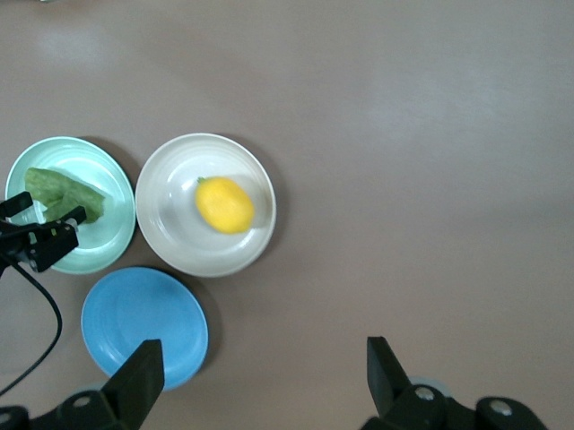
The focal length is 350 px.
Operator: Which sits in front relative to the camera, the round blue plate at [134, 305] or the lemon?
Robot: The lemon.
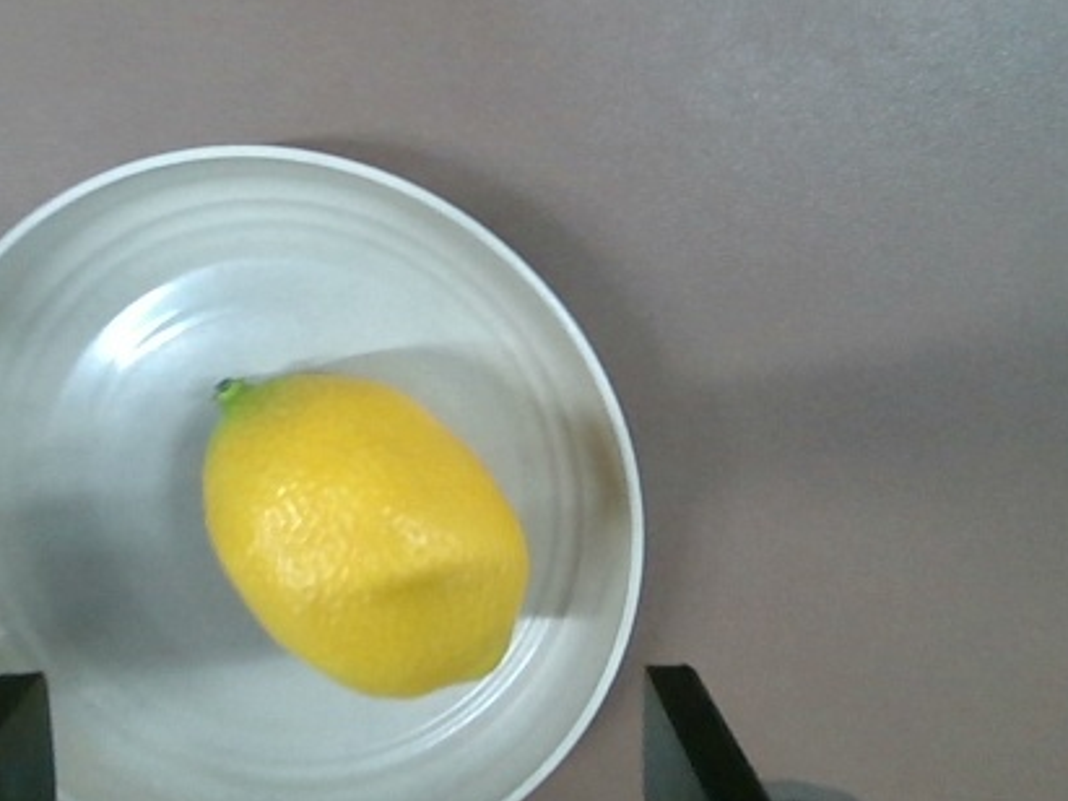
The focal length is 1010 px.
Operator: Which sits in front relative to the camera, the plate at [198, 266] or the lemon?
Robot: The lemon.
